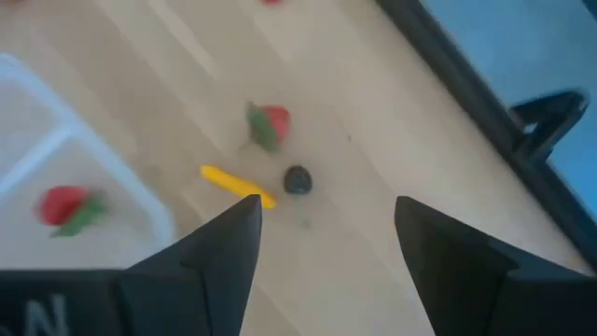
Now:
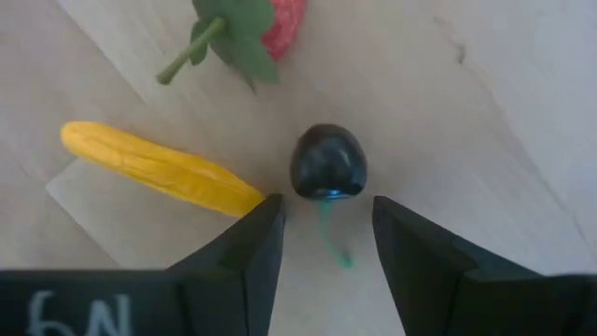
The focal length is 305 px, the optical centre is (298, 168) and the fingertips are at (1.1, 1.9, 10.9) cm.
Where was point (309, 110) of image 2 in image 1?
[292, 162]
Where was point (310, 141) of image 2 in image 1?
[290, 172]
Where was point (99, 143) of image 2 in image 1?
[213, 174]
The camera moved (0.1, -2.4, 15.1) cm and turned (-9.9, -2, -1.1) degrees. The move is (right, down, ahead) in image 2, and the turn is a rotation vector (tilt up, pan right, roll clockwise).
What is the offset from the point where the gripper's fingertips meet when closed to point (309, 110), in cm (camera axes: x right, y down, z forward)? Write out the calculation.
Same point in image 1: (292, 162)
Lens distortion: small
With the camera's turn undone = (292, 162) rotated by (9.9, 2, 1.1) degrees = (303, 109)
Shift in x = 303 − 309 = -6 px, too small to triangulate
Depth by eye ≈ 11.3 cm
Right of the camera = (x − centre x) × depth / focal length = (309 − 298) × 11.3 / 305 = 0.4 cm
Down from the camera = (y − centre y) × depth / focal length = (110 − 168) × 11.3 / 305 = -2.1 cm
Offset = (right, down, depth) − fingertips = (0.4, -2.1, 11.3) − (1.1, 1.9, 10.9) = (-0.7, -4.0, 0.4) cm
Between the fingers? no
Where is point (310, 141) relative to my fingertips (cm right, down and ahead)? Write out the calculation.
Same point in image 1: (290, 172)
Lens distortion: small, but there's too little parallax to triangulate reliably
Depth by eye ≈ 10.0 cm
Right of the camera = (x − centre x) × depth / focal length = (310 − 298) × 10.0 / 305 = 0.4 cm
Down from the camera = (y − centre y) × depth / focal length = (141 − 168) × 10.0 / 305 = -0.9 cm
Offset = (right, down, depth) − fingertips = (0.4, -0.9, 10.0) − (1.1, 1.9, 10.9) = (-0.7, -2.8, -0.9) cm
Between the fingers? no
